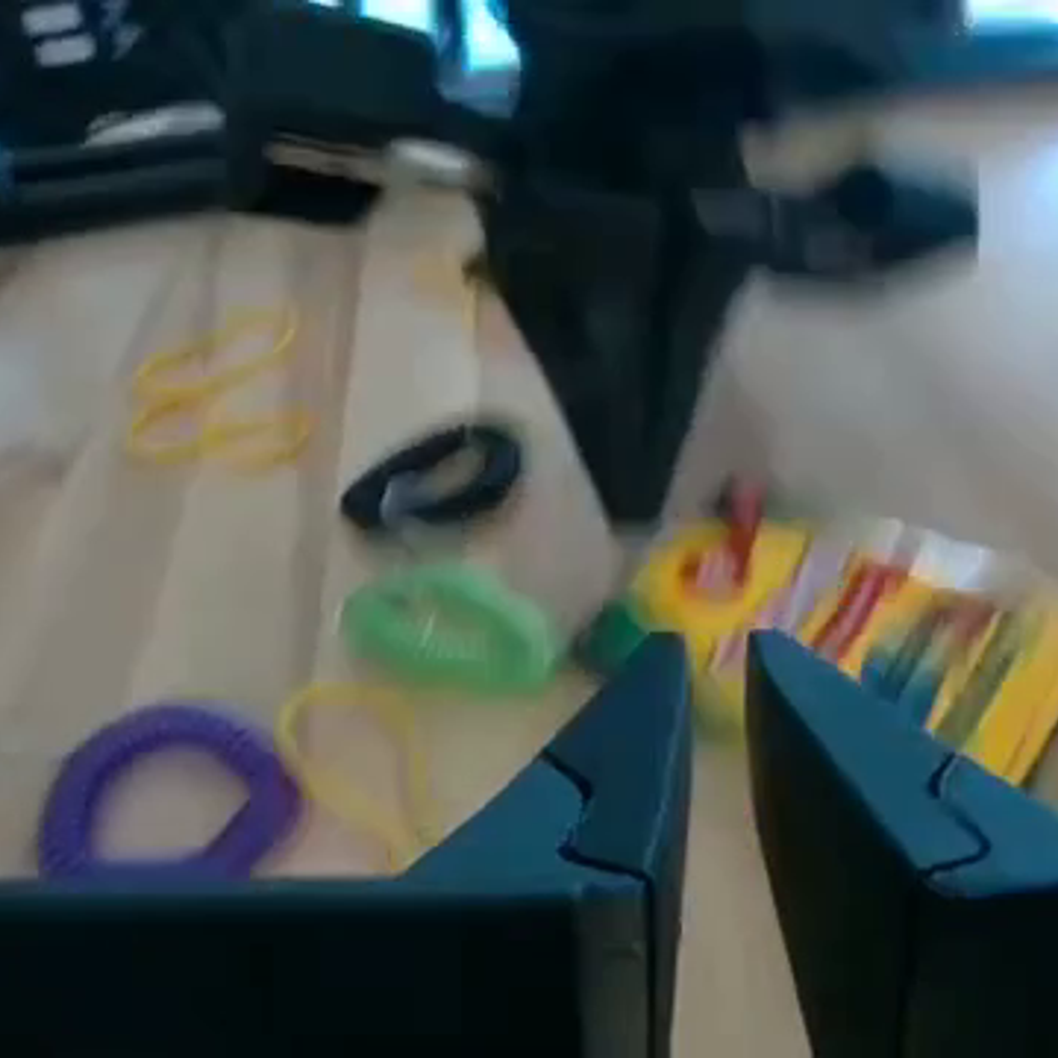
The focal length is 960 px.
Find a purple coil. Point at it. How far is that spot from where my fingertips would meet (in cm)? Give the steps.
Where the fingertips would meet: at (738, 690), depth ≈ 10.9 cm
Purple coil: at (168, 724), depth ≈ 21.8 cm
Ahead = object depth − fingertip depth = 21.8 − 10.9 = 10.9 cm
Right of the fingertips ≈ -11.9 cm
Down from the fingertips ≈ 2.7 cm
Distance = √(ahead² + right² + down²) = √(10.9² + (-11.9)² + 2.7²) = 16.4 cm
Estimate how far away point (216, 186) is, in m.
0.457
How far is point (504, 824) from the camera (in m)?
0.065
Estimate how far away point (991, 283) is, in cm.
33.2
